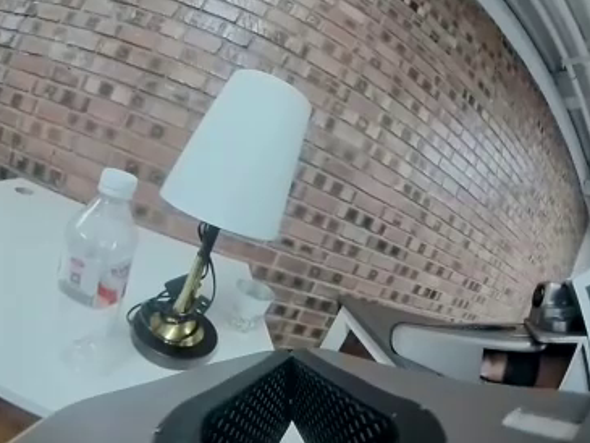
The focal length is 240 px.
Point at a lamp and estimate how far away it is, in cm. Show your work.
Location: (233, 172)
Endpoints: (172, 204), (276, 233)
Size in pixels = √((276 − 172)² + (233 − 204)²) = 108 px
Real size ≈ 11.9 cm
Depth = focal length × real size / size in pixels = 240 × 11.9 / 108 = 26.4 cm
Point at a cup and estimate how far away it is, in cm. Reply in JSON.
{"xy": [251, 298], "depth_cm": 39.2}
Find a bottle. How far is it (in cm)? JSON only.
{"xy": [101, 243], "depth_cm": 17.8}
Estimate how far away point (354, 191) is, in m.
0.837
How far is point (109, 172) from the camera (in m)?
0.179
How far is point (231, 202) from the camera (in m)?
0.242
